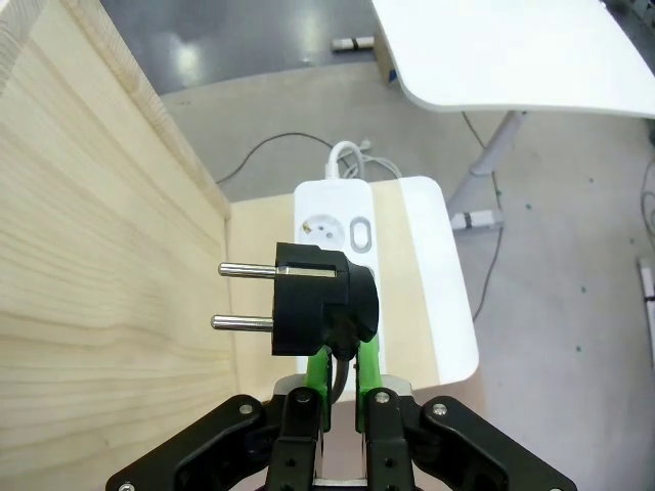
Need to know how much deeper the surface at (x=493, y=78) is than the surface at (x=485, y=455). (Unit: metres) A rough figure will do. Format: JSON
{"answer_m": 0.39}
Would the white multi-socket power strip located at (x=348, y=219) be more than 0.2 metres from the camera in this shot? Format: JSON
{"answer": true}
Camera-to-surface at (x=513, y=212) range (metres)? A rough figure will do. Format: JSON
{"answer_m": 1.35}
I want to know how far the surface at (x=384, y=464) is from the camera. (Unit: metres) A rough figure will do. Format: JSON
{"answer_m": 0.08}
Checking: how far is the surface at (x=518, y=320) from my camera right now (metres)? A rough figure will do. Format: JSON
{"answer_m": 1.24}
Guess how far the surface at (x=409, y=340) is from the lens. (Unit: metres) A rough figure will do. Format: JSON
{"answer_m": 0.31}
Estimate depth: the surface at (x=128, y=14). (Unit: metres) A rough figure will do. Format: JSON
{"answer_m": 1.81}
